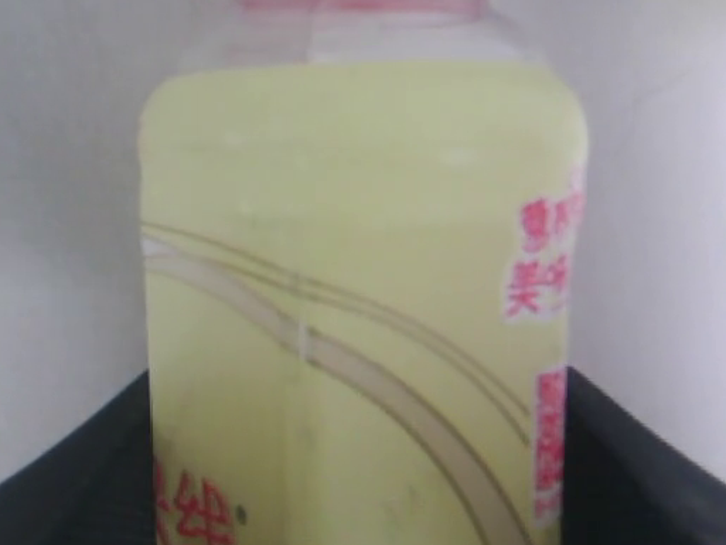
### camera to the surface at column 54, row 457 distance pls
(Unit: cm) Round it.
9 centimeters

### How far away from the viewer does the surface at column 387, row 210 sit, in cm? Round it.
8 centimeters

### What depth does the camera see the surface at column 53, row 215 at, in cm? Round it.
14 centimeters

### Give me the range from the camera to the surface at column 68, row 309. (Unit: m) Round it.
0.14 meters

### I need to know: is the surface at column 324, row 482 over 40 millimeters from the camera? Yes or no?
yes

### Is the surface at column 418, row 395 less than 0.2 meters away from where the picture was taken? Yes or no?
yes

